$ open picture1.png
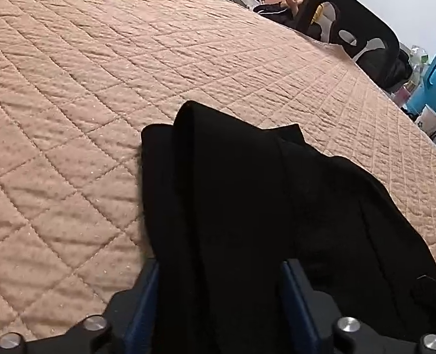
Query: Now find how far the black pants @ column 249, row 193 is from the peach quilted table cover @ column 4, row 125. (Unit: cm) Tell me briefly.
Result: Looks like 13.2 cm.
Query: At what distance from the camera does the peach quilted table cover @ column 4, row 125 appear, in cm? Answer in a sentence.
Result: It's about 12.8 cm away.
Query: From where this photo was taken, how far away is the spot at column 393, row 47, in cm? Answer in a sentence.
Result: Its depth is about 76.7 cm.
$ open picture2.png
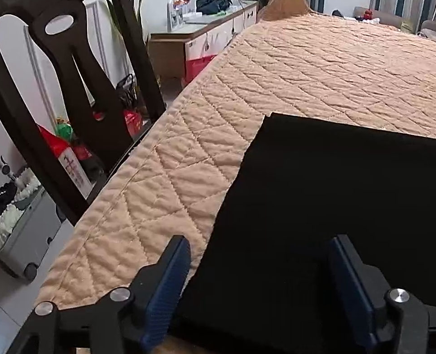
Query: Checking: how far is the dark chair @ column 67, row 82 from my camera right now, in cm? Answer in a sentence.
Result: The camera is 39.0 cm from the dark chair @ column 67, row 82.
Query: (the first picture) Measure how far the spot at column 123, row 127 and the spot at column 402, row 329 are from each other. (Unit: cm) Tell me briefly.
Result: 20.3 cm or so.
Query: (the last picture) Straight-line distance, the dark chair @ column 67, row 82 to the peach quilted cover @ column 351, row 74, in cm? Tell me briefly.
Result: Estimated: 41.9 cm.
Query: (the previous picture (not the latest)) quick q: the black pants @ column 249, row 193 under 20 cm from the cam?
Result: yes
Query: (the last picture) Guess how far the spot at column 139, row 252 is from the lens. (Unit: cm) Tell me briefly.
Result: 11.8 cm from the camera.
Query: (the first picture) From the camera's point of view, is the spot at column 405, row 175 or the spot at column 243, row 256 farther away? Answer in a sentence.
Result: I'd go with the spot at column 405, row 175.
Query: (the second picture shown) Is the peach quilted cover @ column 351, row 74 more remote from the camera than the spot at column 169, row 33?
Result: no
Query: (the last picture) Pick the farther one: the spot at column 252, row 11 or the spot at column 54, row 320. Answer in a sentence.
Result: The spot at column 252, row 11 is deeper.
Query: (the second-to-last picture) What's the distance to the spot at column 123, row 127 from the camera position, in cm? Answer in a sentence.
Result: It's about 16.8 cm away.
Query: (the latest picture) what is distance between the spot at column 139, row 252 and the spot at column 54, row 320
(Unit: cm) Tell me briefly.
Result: Roughly 5.9 cm in a straight line.
